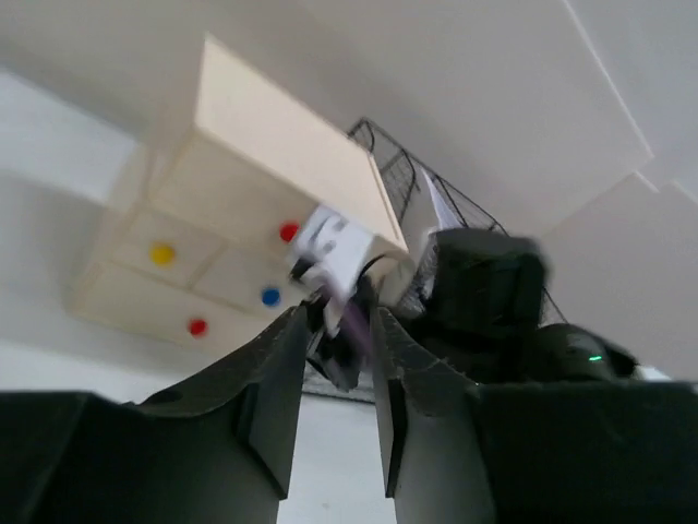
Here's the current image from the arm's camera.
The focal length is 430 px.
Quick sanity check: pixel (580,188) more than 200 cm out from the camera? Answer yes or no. No
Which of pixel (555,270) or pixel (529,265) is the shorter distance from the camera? Pixel (529,265)
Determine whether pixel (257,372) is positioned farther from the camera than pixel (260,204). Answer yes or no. No
